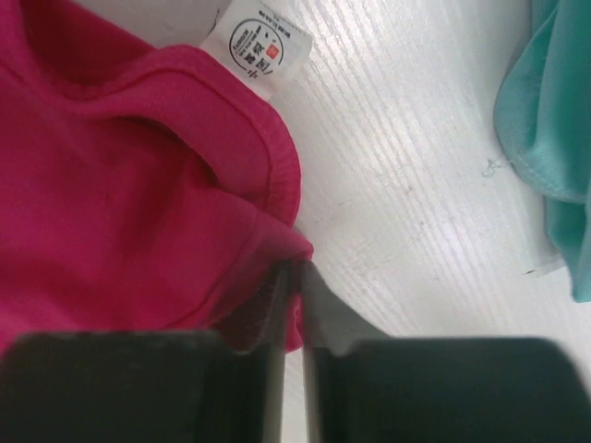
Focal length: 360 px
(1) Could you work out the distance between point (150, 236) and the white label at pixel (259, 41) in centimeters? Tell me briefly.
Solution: Roughly 7.7 cm.
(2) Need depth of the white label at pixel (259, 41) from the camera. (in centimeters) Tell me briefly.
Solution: It's about 11.0 cm away.
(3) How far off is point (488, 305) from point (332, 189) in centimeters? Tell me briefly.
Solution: Best guess: 10.6 cm.
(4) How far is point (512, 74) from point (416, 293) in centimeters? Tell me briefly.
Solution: It comes to 9.8 cm.
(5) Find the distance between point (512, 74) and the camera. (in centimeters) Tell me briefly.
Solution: Somewhere near 12.1 cm.
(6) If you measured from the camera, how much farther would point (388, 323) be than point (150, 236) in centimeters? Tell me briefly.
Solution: Approximately 4.4 cm.
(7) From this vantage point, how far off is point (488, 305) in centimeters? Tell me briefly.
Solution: 17.8 cm from the camera.
